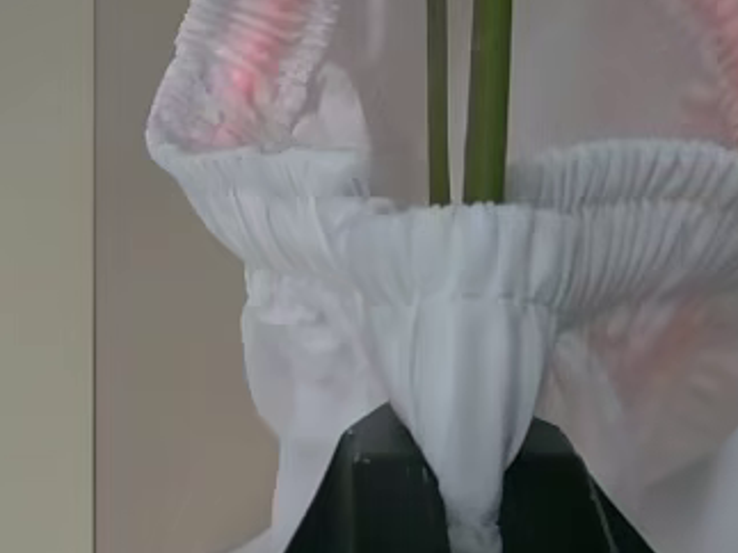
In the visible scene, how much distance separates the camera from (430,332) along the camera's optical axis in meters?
0.08

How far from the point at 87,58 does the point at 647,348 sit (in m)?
0.41

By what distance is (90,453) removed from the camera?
0.34m

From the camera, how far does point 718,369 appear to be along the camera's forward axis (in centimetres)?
12.7

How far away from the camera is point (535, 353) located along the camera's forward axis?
0.250 ft

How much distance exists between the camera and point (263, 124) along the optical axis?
13.8 cm

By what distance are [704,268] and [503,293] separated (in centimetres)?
4.0

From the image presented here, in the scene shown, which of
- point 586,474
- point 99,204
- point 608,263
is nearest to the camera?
point 586,474

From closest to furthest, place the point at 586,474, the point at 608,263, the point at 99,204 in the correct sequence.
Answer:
1. the point at 586,474
2. the point at 608,263
3. the point at 99,204

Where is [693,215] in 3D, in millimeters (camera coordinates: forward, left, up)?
(97, -34, 6)

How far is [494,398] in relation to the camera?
0.07 meters

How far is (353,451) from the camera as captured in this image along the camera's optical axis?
2.85 inches

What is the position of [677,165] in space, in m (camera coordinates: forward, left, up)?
(0.093, -0.031, 0.011)

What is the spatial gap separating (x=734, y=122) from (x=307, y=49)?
63mm

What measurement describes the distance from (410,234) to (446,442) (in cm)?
1.8

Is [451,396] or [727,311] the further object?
[727,311]

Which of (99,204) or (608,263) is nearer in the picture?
(608,263)

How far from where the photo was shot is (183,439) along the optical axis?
0.32 metres

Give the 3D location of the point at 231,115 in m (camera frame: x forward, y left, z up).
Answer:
(0.137, 0.020, 0.024)

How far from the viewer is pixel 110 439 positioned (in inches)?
13.19

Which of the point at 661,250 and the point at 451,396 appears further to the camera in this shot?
the point at 661,250

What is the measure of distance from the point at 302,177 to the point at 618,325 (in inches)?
1.61

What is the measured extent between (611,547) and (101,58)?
441 millimetres
